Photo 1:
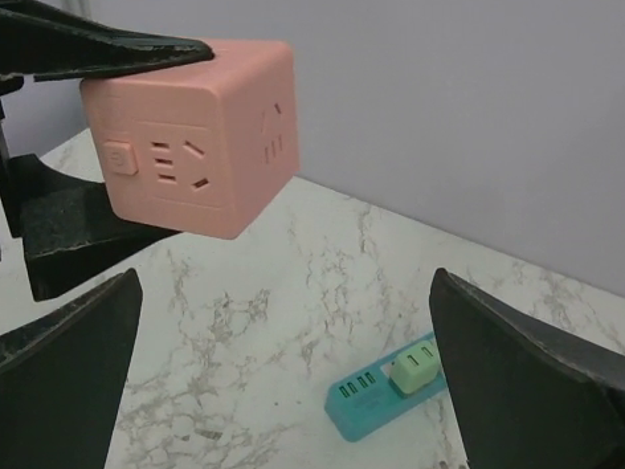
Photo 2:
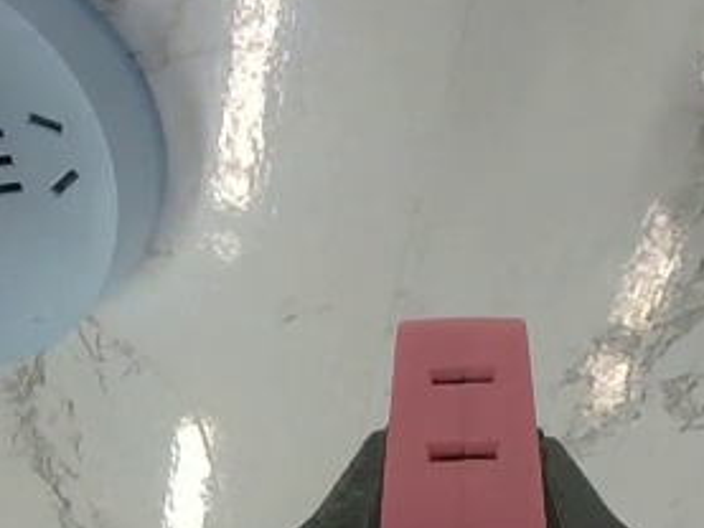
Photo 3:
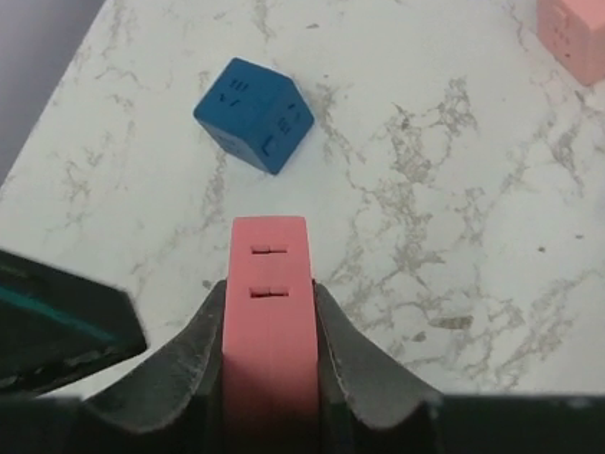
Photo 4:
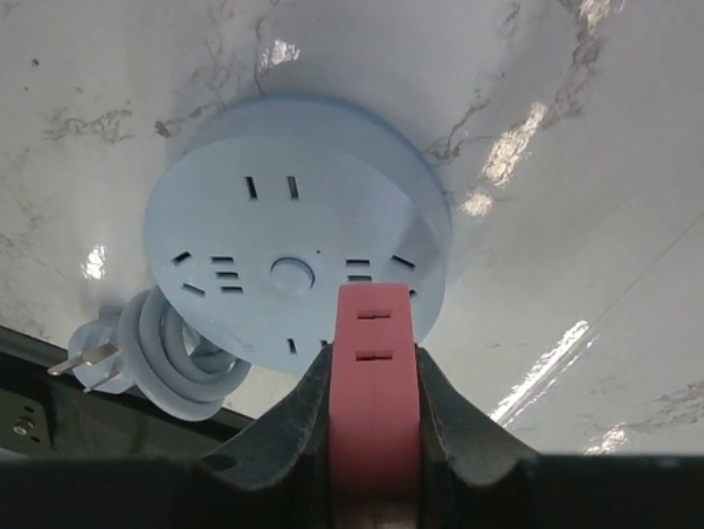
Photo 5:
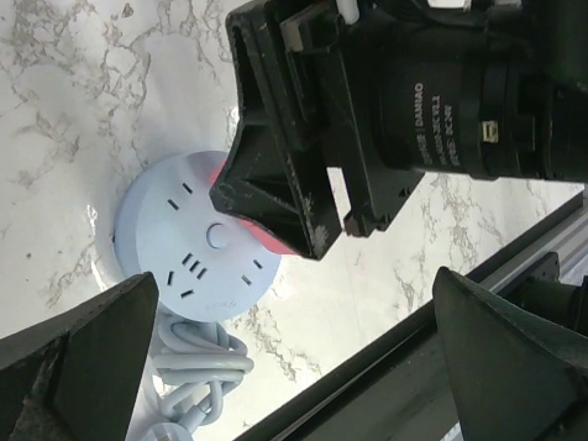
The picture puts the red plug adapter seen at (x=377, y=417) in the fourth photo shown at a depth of 9.3 cm.
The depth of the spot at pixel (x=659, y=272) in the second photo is 24.1 cm.
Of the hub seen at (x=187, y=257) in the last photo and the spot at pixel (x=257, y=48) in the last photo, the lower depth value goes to the spot at pixel (x=257, y=48) in the last photo.
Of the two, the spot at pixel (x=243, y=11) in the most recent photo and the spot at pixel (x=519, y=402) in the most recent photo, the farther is the spot at pixel (x=243, y=11) in the most recent photo.
